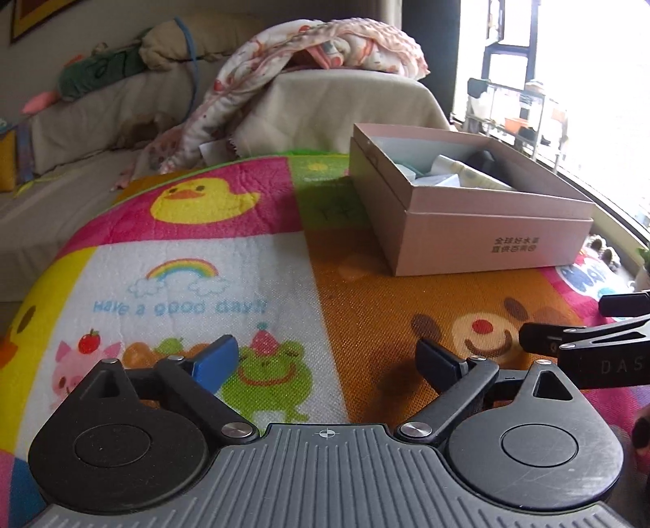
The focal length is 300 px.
Input: how much behind the point at (388, 405) is the box at (487, 240)
(in centimeters) Digits only.
Output: 6.2
Input: Tell me the distance from the camera to the patterned blanket at (325, 44). (in centimeters) Digits only.
Output: 38.1
Input: what is distance of the sofa at (101, 122) to the camera
(in centimeters) Digits only.
Output: 79.7
Input: Could you estimate how far the point at (414, 166) is from the camera in centimeters? Digits only.
Output: 35.2
Input: What's the depth of the point at (309, 360) in this frame in centimeters? Digits only.
Output: 15.3
Input: how far away is the point at (228, 410) from the camera in this shot
(in centimeters) Digits only.
Output: 6.8
Input: Which object has the greater depth, the point at (113, 263) or the point at (91, 386)?
Output: point at (113, 263)
Input: What's the camera's distance to the point at (382, 76) in centimeters? Digits only.
Output: 39.9
